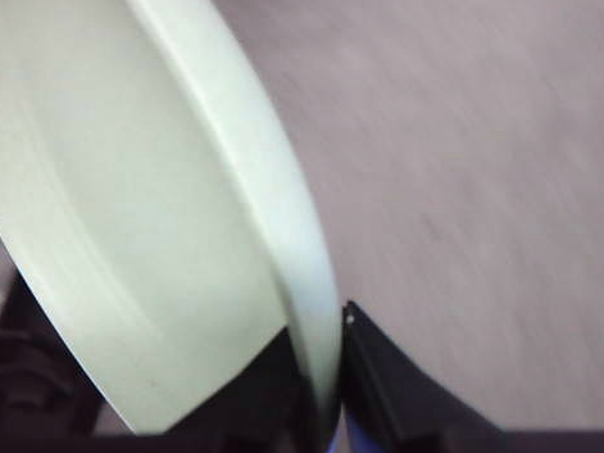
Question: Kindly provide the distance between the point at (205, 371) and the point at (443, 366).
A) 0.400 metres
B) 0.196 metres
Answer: B)

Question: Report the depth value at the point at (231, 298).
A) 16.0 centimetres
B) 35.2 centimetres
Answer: A)

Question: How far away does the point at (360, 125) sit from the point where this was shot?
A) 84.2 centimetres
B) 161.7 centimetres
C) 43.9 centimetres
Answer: C)

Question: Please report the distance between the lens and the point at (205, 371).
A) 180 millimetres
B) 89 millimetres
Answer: A)

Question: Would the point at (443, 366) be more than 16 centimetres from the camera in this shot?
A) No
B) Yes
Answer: B)

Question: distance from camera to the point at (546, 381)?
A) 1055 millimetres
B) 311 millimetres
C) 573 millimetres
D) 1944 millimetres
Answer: B)

